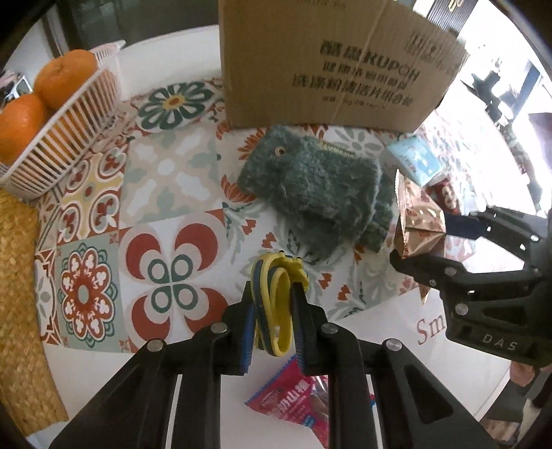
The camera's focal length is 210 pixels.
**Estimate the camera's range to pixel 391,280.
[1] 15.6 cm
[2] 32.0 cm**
1

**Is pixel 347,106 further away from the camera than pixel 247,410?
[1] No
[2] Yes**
2

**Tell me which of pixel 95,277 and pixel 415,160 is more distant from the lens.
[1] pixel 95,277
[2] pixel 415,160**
2

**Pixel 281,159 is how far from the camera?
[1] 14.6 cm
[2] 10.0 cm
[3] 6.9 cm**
1

